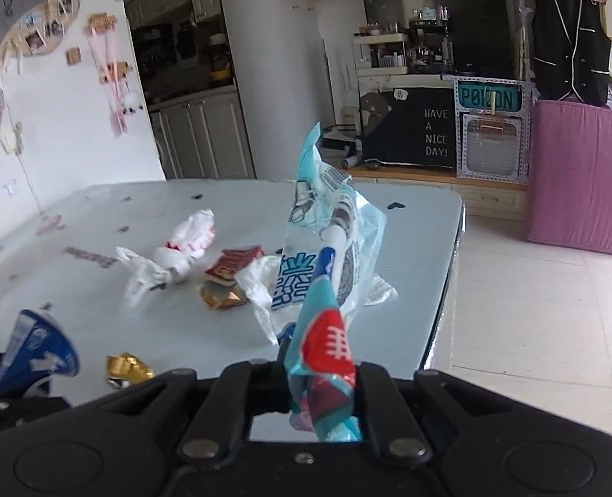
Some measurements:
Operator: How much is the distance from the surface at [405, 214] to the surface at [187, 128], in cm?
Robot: ~261.9 centimetres
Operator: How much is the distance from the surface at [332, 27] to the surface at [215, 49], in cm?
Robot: ~87.8 centimetres
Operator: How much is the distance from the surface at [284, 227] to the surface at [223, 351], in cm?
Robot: ~25.0 centimetres
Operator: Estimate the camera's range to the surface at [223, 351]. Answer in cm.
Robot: ~31.1 centimetres
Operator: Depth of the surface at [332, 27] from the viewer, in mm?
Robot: ~2152 millimetres
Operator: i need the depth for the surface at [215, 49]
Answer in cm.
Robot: ~227.6 centimetres
